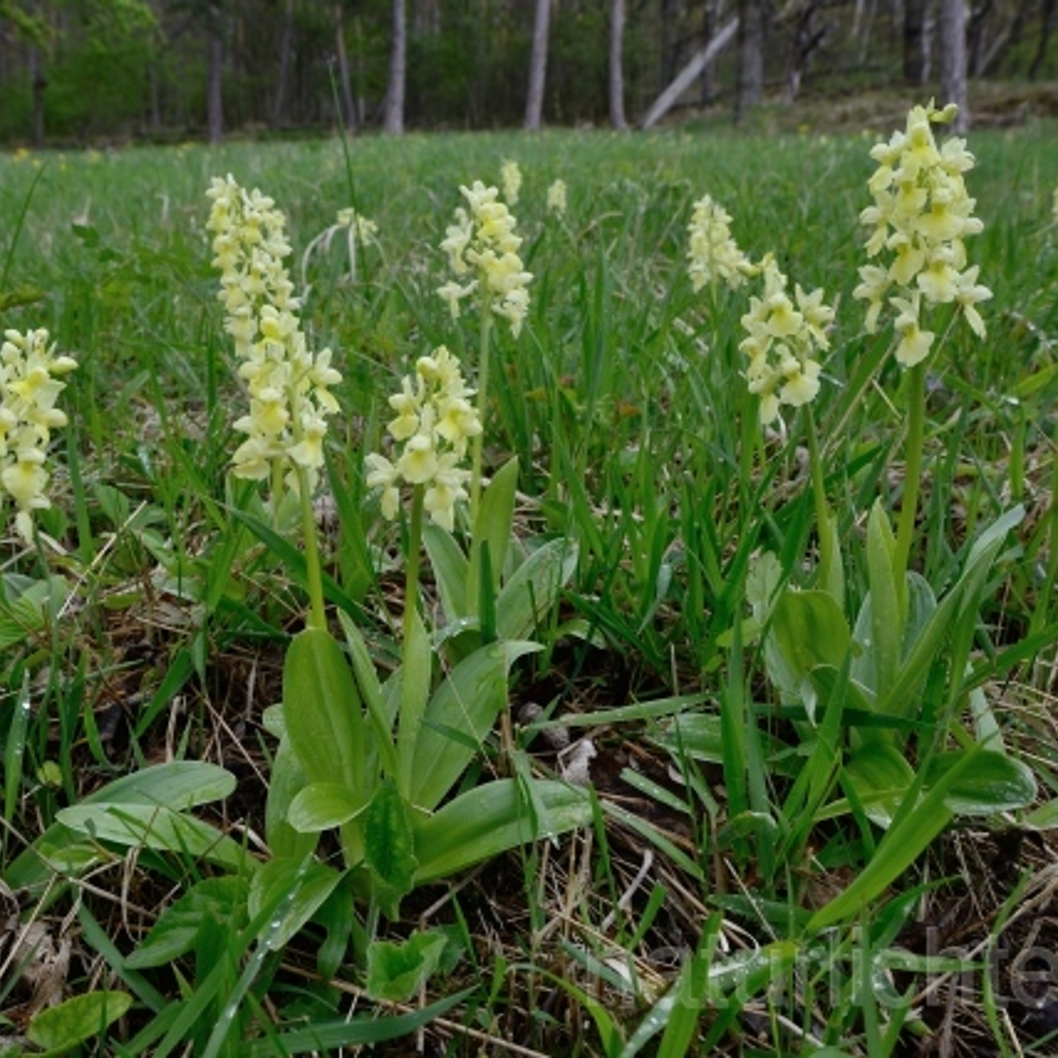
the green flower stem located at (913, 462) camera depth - 43 centimetres.
